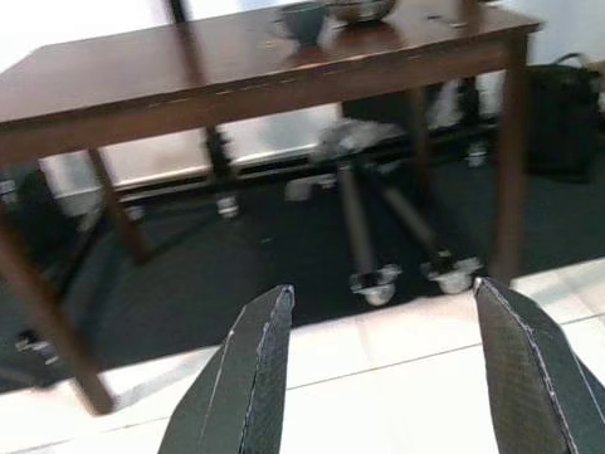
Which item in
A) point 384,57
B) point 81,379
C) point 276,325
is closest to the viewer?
point 276,325

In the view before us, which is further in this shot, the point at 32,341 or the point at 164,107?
the point at 32,341

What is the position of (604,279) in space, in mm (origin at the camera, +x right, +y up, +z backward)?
(730, -128, -1192)

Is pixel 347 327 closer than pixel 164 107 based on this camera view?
No

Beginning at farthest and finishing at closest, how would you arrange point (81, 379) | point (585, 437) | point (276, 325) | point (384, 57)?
point (81, 379), point (384, 57), point (276, 325), point (585, 437)

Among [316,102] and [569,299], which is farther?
[569,299]

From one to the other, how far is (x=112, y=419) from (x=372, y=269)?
0.637 m

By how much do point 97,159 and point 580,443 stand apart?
145.9 cm

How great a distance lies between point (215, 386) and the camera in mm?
80

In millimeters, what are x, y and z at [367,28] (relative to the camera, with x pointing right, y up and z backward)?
(122, 367, -950)

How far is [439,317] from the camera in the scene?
46.41 inches

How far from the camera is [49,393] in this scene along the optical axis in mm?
1198

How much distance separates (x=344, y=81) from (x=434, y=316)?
618 mm

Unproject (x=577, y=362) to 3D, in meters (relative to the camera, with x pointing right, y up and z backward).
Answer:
(0.045, -0.022, -0.080)

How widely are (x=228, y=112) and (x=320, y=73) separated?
0.521 feet

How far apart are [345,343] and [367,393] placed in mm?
148

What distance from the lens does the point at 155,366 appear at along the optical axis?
3.947ft

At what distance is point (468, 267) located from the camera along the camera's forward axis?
3.920 feet

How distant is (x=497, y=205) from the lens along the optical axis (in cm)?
98.7

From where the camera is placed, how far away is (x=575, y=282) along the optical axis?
3.937 ft

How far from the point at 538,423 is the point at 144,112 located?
32.64 inches

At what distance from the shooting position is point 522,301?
9.8 cm

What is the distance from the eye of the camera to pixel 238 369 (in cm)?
8.3
